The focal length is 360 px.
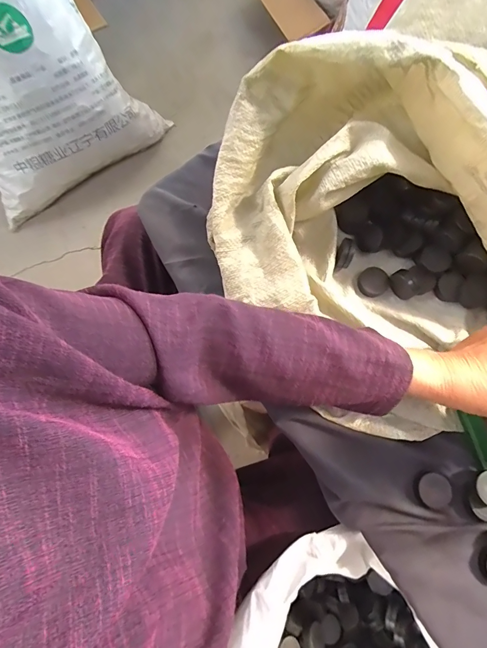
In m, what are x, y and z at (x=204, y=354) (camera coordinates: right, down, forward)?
(-0.033, 0.026, 0.302)

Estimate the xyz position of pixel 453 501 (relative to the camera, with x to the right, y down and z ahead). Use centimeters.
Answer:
(21.1, 17.9, 36.0)

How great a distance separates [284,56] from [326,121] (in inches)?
3.84

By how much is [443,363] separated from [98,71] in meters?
1.04

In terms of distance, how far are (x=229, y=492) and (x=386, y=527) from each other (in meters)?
0.16

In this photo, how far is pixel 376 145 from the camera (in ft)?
1.06

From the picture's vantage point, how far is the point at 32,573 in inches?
6.75

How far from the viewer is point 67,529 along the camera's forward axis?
0.20 metres

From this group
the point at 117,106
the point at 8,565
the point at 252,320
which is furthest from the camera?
the point at 117,106

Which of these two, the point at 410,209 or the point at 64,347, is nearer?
the point at 64,347

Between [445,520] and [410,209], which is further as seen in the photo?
[410,209]

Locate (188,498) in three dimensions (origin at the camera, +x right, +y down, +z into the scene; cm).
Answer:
(-5.0, 15.8, 32.4)

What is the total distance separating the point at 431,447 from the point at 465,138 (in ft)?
0.97

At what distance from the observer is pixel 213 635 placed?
25.7 cm

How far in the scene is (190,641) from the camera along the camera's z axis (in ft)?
0.83

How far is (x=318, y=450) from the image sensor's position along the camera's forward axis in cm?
37.9

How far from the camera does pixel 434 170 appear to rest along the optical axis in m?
0.35

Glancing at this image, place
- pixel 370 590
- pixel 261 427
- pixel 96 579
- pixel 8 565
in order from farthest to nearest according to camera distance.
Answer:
pixel 261 427 → pixel 370 590 → pixel 96 579 → pixel 8 565

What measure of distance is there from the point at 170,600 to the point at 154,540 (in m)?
0.06

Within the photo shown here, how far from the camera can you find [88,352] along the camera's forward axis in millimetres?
234

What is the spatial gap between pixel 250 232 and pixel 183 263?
3.59 inches

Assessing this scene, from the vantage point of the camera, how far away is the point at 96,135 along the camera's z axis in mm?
908
